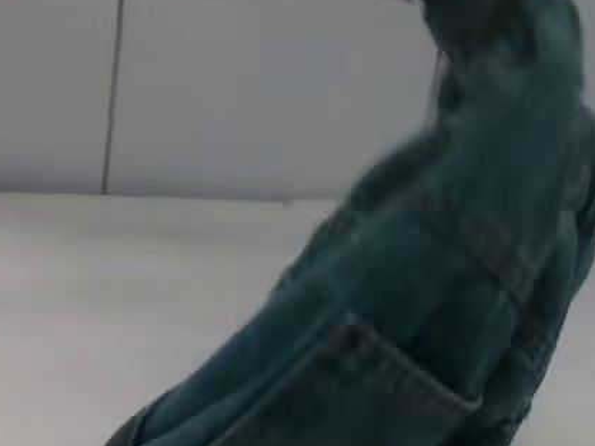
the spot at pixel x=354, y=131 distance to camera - 0.92 m.
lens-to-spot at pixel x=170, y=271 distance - 0.64 m.
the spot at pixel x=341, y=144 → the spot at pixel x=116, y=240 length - 0.31 m.
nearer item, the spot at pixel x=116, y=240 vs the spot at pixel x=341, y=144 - The spot at pixel x=116, y=240.
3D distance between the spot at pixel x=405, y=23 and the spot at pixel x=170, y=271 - 0.41 m.
